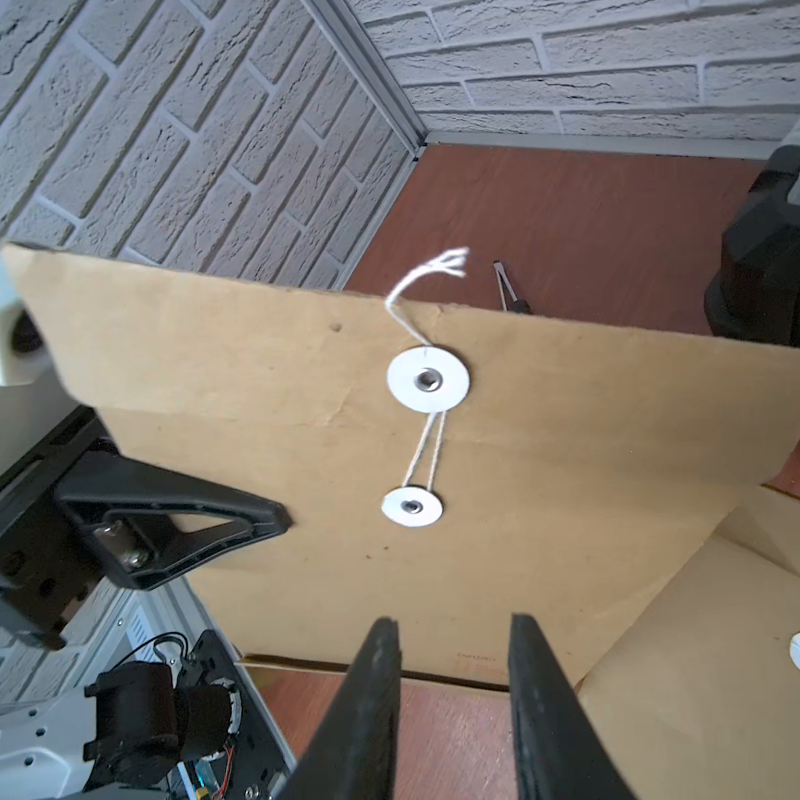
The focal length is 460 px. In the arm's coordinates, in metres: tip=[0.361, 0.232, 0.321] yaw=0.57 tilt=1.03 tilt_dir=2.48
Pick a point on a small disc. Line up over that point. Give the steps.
Small disc: at (410, 503)
Going straight down, the gripper lands at: (663, 641)
Offset right in the picture: about -0.053 m
Offset up in the picture: about 0.045 m
Picture right, in the arm's axes = (cos(yaw), sin(yaw)) = (cos(0.57), sin(0.57)) = (0.842, 0.540)
Picture up, in the arm's axes = (-sin(yaw), cos(yaw)) = (-0.540, 0.842)
Move = offset right * picture right + offset up * picture up = -0.053 * (0.842, 0.540) + 0.045 * (-0.540, 0.842) = (-0.069, 0.009) m
Goal = tip + move = (0.361, 0.232) + (-0.069, 0.009) = (0.292, 0.241) m
Length of the move = sqrt((-0.069)^2 + 0.009^2) = 0.070 m
Already lined up (within 0.02 m)? 0.070 >= 0.02, so no
